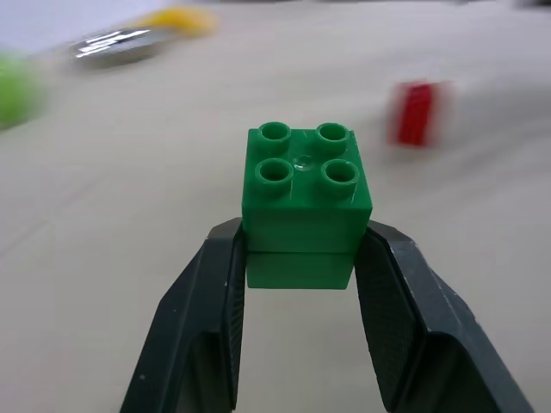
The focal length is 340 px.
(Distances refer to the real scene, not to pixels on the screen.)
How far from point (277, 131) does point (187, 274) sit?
0.158 ft

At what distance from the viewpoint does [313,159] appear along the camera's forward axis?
0.093 meters

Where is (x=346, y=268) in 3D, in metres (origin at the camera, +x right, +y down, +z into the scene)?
(0.020, 0.017, 0.097)

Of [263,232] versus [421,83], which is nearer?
[263,232]

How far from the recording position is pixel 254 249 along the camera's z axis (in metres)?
0.093

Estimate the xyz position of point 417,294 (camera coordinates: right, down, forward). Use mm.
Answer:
(27, 16, 63)

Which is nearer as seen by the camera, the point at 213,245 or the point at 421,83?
the point at 213,245

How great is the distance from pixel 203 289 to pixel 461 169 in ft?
0.737

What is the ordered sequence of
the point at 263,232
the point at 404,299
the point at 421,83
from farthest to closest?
the point at 421,83
the point at 263,232
the point at 404,299

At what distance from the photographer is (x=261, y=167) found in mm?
86

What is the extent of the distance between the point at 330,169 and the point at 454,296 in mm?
40

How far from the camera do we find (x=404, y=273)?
6.8 cm

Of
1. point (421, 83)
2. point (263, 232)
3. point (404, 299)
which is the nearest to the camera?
point (404, 299)

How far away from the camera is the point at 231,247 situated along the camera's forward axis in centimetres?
7.9

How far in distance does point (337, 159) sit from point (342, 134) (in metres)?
0.013

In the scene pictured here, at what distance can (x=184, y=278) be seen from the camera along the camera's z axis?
0.069 m

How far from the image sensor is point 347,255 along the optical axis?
3.67 inches

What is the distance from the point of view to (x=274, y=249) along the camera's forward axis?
9.2 cm

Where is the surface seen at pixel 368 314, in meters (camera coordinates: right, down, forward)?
(0.023, 0.026, 0.083)

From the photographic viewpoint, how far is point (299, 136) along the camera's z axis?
0.098 metres

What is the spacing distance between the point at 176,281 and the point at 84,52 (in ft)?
1.858

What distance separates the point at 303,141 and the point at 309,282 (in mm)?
41
